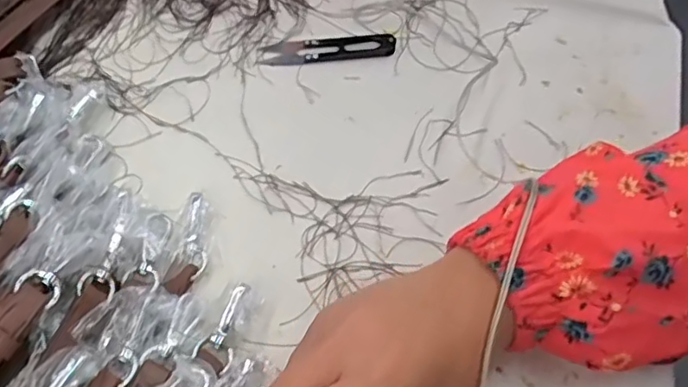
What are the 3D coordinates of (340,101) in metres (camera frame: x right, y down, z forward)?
(-0.004, -0.066, 0.431)

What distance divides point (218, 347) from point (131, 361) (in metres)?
0.047

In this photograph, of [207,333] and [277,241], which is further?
[277,241]

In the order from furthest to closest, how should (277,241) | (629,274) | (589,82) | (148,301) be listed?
1. (589,82)
2. (277,241)
3. (148,301)
4. (629,274)

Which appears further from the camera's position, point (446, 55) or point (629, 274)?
point (446, 55)

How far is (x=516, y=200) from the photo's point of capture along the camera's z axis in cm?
33.1

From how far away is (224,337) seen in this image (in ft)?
1.081

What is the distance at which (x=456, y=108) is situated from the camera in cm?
43.4

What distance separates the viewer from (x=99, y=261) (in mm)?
332

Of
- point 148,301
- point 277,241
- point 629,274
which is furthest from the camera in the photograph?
point 277,241

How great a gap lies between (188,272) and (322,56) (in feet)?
0.635

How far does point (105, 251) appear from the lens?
1.098 feet

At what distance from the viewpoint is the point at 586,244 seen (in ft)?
0.977

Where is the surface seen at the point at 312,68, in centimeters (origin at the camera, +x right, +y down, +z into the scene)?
(-2.4, -9.2, 44.1)

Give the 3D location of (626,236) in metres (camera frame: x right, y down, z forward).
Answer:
(0.133, 0.021, 0.300)

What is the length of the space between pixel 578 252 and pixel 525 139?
141 millimetres

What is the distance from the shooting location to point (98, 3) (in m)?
0.465

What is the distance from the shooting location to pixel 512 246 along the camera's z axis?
30.8 centimetres

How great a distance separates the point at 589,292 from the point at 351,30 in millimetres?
268

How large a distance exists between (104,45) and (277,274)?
0.768ft

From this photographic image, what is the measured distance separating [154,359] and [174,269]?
0.057 m

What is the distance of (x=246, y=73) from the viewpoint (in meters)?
0.442

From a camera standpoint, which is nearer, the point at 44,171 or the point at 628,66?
the point at 44,171
